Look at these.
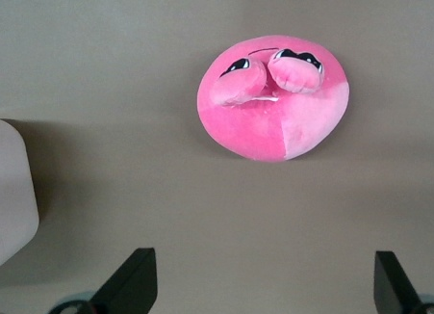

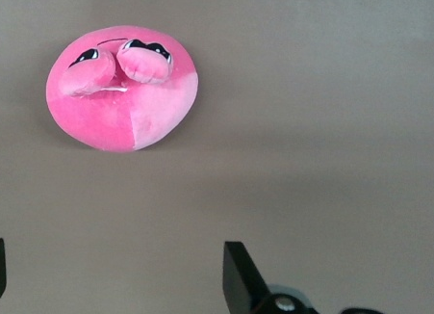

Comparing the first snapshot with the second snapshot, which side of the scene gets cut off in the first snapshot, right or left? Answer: right
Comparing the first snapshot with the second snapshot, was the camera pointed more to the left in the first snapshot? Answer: yes
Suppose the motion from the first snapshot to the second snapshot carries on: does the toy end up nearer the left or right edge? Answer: left
